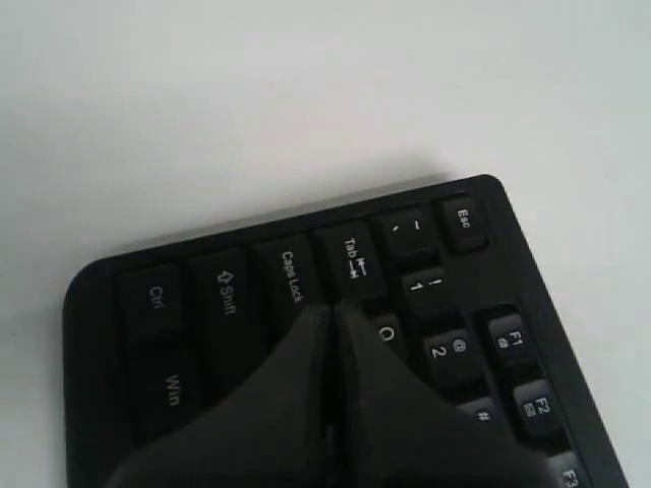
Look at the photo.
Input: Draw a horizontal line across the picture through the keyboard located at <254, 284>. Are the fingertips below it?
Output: yes
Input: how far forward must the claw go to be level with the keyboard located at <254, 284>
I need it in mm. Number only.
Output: 27
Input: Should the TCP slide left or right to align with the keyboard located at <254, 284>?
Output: left
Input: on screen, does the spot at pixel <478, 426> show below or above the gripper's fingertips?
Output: below
